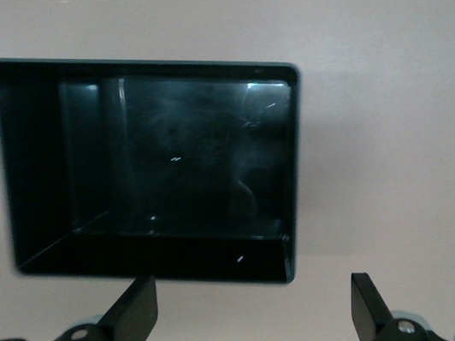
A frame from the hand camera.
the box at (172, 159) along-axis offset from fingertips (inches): 11.4
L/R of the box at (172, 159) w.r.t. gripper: left
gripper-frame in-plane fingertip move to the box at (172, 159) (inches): left by 5.0, then up by 1.1
